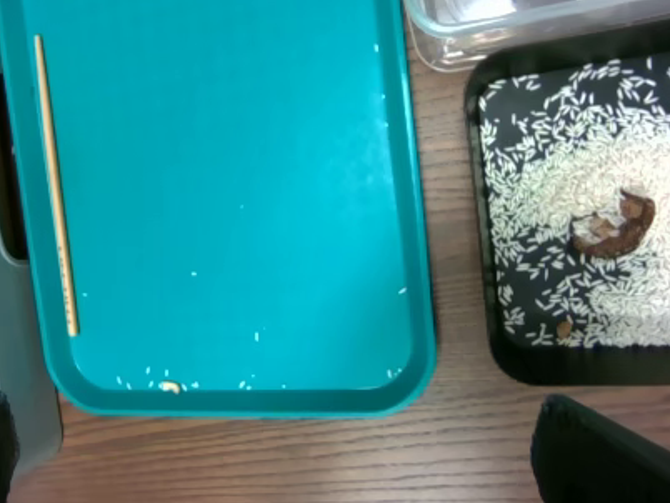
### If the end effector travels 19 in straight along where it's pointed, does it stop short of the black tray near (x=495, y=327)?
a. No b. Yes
a. No

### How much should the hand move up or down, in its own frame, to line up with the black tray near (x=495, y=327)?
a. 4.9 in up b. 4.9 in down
b. 4.9 in down

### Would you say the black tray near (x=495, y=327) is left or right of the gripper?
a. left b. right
b. right

